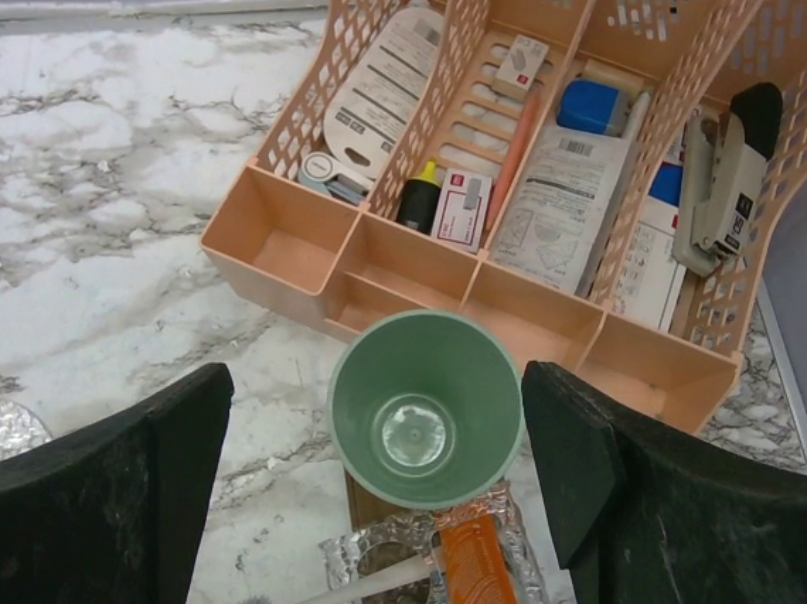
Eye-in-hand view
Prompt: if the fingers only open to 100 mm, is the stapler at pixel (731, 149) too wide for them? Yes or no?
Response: no

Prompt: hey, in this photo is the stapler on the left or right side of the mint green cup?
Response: right

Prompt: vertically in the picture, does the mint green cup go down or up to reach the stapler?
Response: up

